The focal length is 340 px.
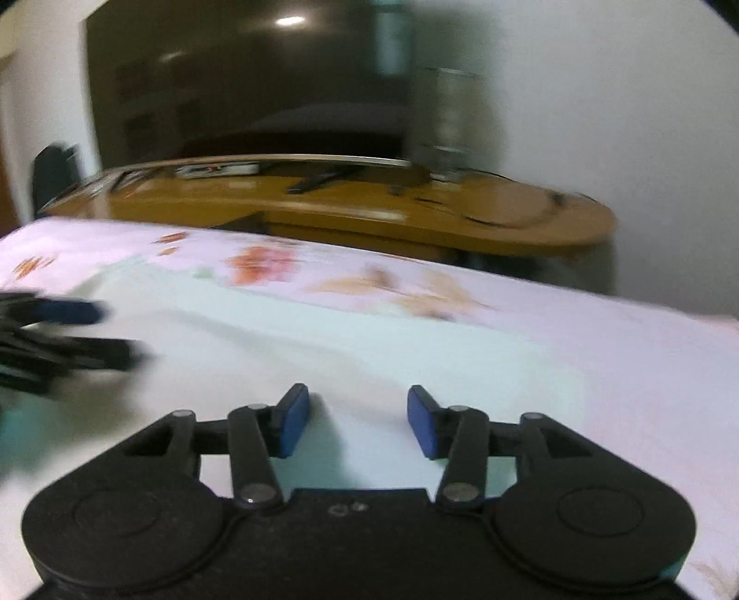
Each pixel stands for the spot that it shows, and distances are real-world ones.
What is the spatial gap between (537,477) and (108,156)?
1.411 m

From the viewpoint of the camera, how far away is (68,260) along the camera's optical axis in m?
0.309

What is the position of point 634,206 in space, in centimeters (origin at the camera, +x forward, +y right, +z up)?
(68.0, 73.2, 29.0)

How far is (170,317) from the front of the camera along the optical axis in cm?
22.0

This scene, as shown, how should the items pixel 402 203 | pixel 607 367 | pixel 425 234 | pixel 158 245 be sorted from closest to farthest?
pixel 607 367, pixel 158 245, pixel 425 234, pixel 402 203

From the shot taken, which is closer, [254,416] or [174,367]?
[254,416]

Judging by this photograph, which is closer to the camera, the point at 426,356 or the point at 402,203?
the point at 426,356

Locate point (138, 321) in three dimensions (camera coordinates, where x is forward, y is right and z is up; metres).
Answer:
(0.215, -0.163, -0.005)

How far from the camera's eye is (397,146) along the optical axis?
634mm

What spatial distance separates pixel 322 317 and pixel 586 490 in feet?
0.608

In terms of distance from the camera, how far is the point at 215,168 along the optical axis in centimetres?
82.1

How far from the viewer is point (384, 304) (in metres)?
0.229

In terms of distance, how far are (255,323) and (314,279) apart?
64 mm

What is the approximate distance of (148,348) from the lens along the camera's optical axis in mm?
193

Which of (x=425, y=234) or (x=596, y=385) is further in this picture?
(x=425, y=234)

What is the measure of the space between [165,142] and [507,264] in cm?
95.8

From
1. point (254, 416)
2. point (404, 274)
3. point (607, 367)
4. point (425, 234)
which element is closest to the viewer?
point (254, 416)

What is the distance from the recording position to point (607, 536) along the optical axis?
3.7 centimetres

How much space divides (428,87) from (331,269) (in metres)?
0.624

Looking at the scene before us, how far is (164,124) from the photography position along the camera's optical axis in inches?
30.17

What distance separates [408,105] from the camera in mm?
575

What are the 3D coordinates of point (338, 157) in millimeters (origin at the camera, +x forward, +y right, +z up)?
(683, -49, 335)

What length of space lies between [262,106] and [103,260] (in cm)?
55.6
